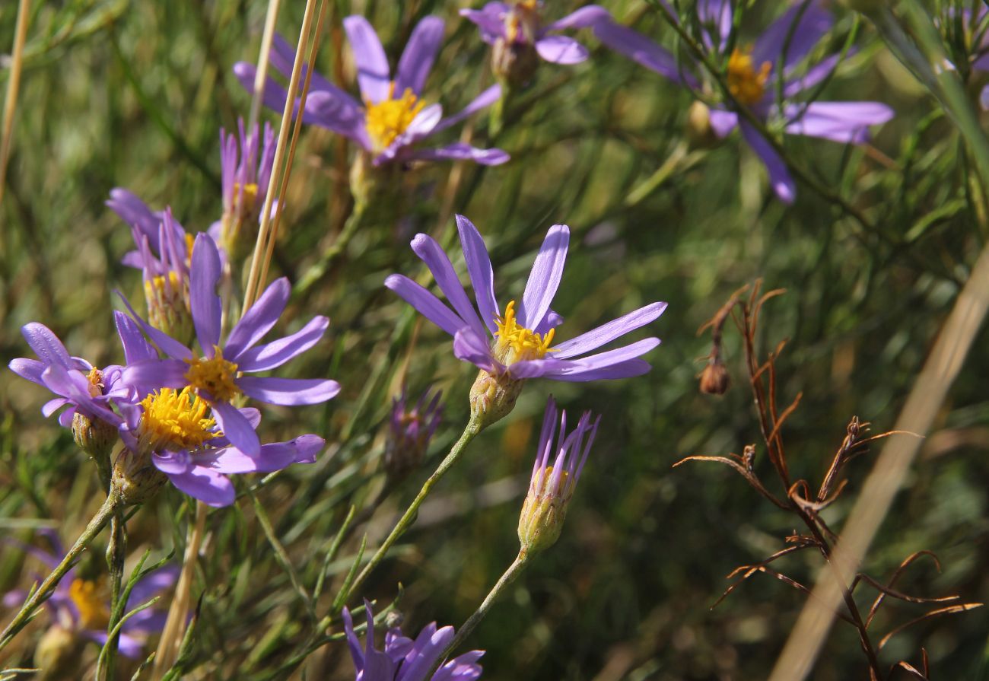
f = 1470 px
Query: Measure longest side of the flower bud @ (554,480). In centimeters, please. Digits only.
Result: 1.5
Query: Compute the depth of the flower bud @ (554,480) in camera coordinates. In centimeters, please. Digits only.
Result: 14.8
